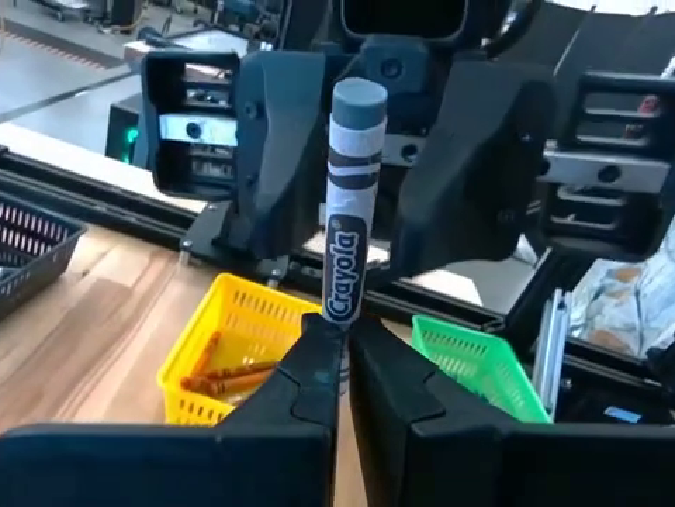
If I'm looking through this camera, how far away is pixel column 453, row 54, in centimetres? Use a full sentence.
The distance between the lens and pixel column 453, row 54 is 16.5 cm.

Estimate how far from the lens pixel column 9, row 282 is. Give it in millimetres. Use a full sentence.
From the lens, pixel column 9, row 282 is about 336 mm away.

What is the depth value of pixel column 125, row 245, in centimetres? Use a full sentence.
Pixel column 125, row 245 lies at roughly 50.8 cm from the camera.

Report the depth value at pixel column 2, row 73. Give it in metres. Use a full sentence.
The range from the camera to pixel column 2, row 73 is 3.126 m.

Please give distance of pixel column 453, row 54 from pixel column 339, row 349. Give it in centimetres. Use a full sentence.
The distance of pixel column 453, row 54 from pixel column 339, row 349 is about 12.7 cm.

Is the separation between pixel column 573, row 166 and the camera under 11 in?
Yes

